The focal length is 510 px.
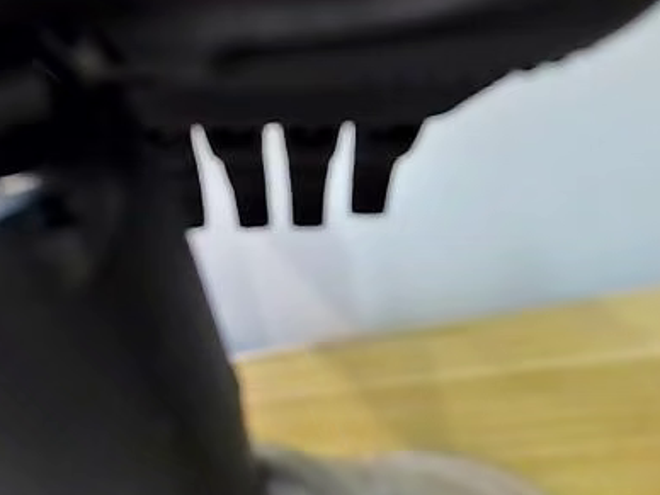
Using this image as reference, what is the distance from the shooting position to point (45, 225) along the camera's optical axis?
0.171ft

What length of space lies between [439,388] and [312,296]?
0.104 m

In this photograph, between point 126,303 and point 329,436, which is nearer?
point 126,303

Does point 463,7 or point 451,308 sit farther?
point 451,308

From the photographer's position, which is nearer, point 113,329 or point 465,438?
point 113,329

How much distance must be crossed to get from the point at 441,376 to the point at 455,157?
0.332 feet

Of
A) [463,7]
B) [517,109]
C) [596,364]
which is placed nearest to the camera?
[463,7]

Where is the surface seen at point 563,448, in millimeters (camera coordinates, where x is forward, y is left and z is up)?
(177, -76, -65)

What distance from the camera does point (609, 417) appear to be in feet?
0.560

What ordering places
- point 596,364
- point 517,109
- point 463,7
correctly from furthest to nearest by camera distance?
1. point 517,109
2. point 596,364
3. point 463,7

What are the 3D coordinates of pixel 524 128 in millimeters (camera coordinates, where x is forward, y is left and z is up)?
(226, -84, 52)

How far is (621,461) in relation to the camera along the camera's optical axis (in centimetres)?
16.9

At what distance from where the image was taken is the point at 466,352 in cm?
19.6

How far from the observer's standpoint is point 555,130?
0.726 ft

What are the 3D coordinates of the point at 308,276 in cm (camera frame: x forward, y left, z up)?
(28.6, 1.2, -1.5)

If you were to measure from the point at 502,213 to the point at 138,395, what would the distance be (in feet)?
0.661

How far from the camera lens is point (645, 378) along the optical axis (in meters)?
0.166

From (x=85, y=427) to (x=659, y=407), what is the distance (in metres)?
0.166

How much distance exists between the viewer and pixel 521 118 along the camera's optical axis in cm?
22.6

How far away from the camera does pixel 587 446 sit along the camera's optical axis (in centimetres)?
17.4

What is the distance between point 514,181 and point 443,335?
3.14 inches

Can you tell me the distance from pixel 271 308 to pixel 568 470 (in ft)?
0.561

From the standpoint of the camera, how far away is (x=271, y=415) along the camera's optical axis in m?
0.246
